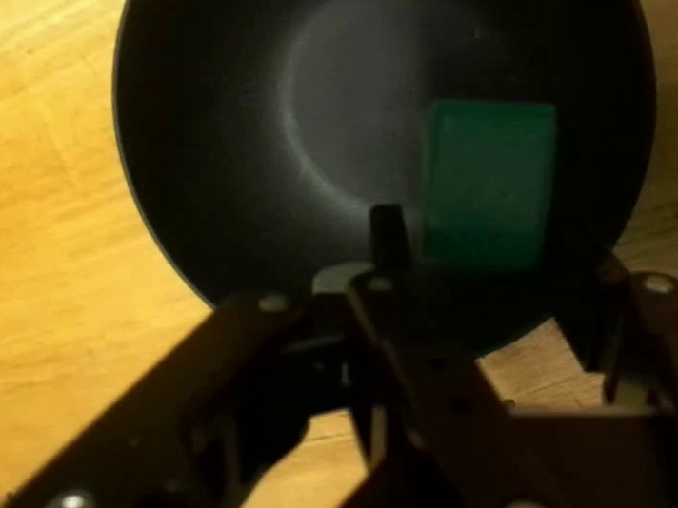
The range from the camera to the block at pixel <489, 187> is 16 cm.
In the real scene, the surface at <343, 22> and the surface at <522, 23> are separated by 7 cm, point to point.
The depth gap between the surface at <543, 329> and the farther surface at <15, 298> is 7 cm.
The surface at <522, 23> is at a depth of 24 cm.
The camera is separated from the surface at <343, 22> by 27 cm.
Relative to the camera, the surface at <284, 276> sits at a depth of 28 cm.
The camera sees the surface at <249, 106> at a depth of 28 cm.
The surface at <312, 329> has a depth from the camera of 12 cm.
